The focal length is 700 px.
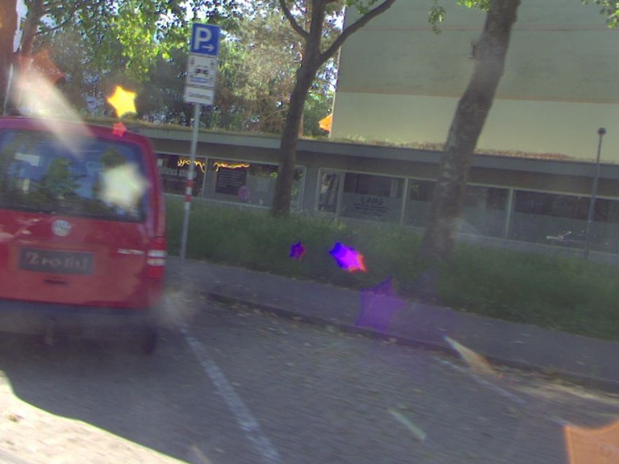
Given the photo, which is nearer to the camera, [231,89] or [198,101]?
[198,101]

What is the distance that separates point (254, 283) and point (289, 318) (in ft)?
5.74

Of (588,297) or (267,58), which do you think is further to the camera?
(267,58)

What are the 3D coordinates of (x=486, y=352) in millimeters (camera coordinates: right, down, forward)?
(1790, 1183, 7628)

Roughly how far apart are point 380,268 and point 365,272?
0.78 meters

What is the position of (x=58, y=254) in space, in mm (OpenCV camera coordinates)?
(-1786, 158, 4777)

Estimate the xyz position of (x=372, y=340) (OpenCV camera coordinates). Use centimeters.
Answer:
(65, 112, 778)

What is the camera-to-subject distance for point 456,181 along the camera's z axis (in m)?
12.9

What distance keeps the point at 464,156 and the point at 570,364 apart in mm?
5970

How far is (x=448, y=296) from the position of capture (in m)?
10.3

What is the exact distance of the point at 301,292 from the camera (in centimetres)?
970

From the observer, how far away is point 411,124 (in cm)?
3073

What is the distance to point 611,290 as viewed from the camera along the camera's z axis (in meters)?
13.1

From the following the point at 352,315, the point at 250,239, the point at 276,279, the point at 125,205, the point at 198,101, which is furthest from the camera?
the point at 250,239

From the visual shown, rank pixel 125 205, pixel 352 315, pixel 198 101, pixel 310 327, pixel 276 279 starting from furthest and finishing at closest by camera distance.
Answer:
pixel 276 279
pixel 198 101
pixel 352 315
pixel 310 327
pixel 125 205

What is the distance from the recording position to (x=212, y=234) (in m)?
13.1

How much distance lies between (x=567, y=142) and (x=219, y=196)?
14.4 meters

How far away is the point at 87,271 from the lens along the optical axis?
4867 millimetres

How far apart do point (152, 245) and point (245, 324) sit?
285 cm

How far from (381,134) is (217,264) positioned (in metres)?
20.8

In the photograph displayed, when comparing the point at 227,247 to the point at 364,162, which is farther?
the point at 364,162

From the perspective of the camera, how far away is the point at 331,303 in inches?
360

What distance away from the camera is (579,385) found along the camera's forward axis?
7051 millimetres
